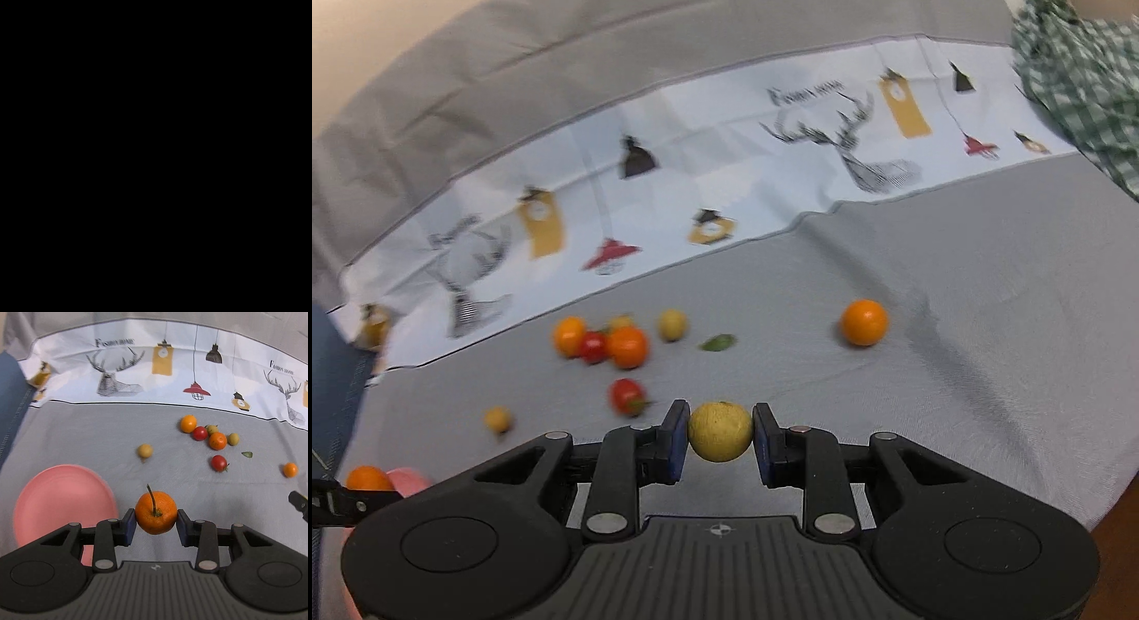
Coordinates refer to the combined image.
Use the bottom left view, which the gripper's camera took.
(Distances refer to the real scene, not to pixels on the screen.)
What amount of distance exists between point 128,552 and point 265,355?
2.371ft

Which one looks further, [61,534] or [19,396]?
[19,396]

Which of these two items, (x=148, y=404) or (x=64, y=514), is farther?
(x=148, y=404)

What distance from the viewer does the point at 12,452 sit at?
1.009 feet

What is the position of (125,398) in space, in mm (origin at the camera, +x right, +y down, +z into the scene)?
(-74, -175, 431)

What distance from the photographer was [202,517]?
0.30 metres

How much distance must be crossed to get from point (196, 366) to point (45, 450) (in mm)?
486

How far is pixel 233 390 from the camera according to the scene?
478 mm

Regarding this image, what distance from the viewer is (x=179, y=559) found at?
0.26 metres

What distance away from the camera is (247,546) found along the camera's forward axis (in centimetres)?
6.7

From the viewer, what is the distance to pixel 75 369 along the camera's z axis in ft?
1.53

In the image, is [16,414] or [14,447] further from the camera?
[16,414]

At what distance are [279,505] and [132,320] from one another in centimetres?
60.8

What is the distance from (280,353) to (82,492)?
2.547 feet

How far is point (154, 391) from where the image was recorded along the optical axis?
1.469ft

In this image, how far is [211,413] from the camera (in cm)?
42.6

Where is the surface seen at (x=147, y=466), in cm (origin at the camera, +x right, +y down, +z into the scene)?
(-1.4, 0.2, 34.2)
